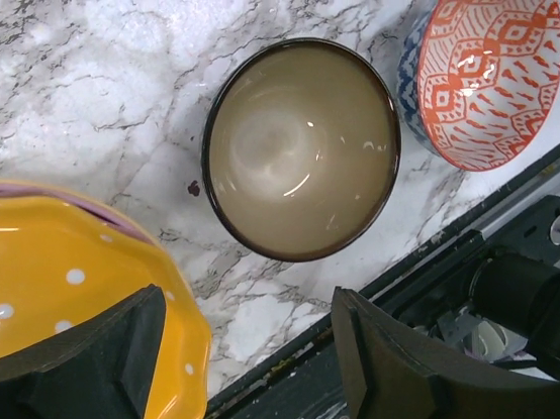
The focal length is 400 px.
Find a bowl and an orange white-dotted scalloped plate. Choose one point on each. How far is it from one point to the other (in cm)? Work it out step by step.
Bowl: pixel (300, 150), depth ≈ 26.2 cm
Orange white-dotted scalloped plate: pixel (33, 263), depth ≈ 17.9 cm
Gap in the image plane ≈ 14.7 cm
Depth gap = 26.2 - 17.9 = 8.3 cm
Distance = sqrt(gap in the image plane^2 + depth gap^2) = sqrt(14.7^2 + 8.3^2) = 16.9 cm
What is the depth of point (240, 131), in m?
0.237
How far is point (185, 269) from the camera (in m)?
0.259
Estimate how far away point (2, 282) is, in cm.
17.6
